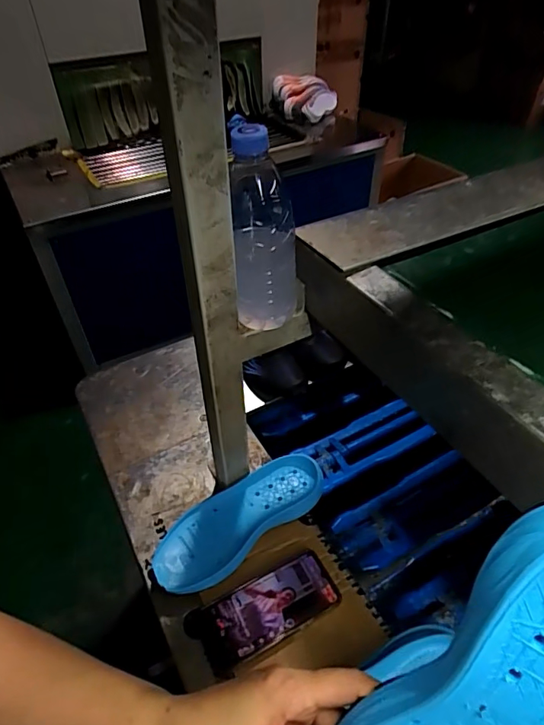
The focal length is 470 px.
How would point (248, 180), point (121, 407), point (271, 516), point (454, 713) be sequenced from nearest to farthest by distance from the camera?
point (454, 713) → point (248, 180) → point (271, 516) → point (121, 407)

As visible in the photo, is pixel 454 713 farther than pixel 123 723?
No

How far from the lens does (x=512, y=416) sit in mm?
320

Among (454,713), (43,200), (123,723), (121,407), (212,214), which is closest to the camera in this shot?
(454,713)

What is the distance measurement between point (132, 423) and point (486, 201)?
2.031 feet

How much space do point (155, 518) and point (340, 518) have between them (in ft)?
0.90

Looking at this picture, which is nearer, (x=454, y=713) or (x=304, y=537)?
(x=454, y=713)

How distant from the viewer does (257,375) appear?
840mm

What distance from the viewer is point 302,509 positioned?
655 mm

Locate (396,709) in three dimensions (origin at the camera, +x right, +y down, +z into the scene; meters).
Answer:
(0.063, 0.176, 0.239)

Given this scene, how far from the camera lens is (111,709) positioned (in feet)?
0.89

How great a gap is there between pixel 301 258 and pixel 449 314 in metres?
0.16

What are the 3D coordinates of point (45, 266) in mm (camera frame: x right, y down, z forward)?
(-740, -315, 1545)

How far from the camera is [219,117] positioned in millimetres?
347

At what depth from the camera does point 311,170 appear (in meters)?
1.65

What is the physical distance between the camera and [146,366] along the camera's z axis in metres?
0.91

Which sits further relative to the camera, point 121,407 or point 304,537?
point 121,407

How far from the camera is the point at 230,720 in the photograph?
260 millimetres

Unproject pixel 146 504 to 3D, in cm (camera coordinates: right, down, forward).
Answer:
(-18.3, 20.8, 69.2)

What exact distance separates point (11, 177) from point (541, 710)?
187.8 cm

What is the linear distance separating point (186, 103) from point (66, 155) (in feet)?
5.03

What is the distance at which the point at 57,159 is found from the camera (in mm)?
1605

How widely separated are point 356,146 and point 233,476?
1.36 m
